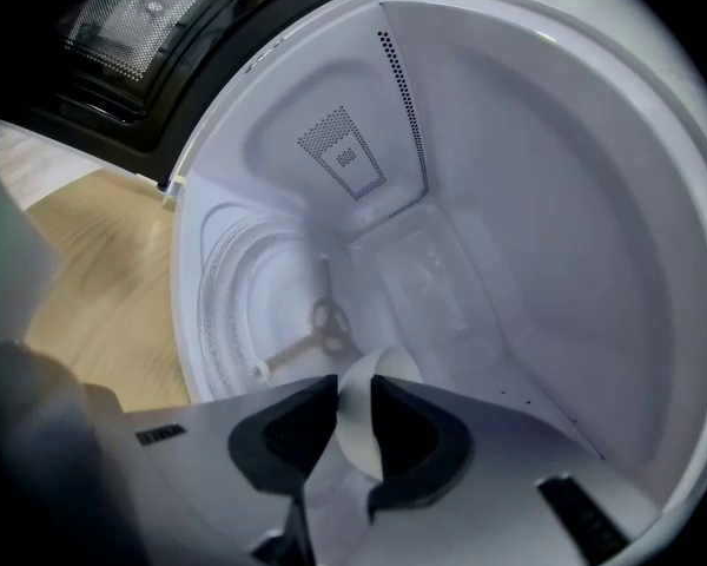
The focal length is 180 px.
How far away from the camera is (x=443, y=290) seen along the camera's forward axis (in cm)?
26.7

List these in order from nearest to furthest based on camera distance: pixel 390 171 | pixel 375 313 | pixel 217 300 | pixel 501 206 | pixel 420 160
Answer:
pixel 217 300
pixel 501 206
pixel 420 160
pixel 390 171
pixel 375 313

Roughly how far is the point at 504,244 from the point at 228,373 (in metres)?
0.280

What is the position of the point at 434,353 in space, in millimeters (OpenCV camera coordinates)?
(135, 116, 268)

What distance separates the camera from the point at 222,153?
10.6 cm

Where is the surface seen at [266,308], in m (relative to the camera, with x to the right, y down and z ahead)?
(-0.068, 0.020, 0.131)

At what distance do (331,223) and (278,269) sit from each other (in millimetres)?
147

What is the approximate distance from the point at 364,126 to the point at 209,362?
23.1cm

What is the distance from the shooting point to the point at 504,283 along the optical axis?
7.50 inches

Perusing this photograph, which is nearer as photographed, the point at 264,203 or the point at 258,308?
the point at 258,308

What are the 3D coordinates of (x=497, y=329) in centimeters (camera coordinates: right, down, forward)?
(21.2, 6.6, 21.3)

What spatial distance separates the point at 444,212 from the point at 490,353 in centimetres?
22.7

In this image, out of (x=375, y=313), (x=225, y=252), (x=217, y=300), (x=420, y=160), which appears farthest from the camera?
(x=375, y=313)

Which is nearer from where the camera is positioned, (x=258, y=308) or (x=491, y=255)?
(x=258, y=308)

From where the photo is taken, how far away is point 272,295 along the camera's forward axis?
14.2 cm

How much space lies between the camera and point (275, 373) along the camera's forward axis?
10.8cm

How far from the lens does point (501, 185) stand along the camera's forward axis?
128mm

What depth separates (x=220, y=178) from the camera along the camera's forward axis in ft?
0.402

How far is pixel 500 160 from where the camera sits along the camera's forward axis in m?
0.109

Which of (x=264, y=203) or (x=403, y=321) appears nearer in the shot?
(x=264, y=203)

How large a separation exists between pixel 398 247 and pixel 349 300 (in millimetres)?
132

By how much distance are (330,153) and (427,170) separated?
0.127 m

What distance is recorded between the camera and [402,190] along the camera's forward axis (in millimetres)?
251
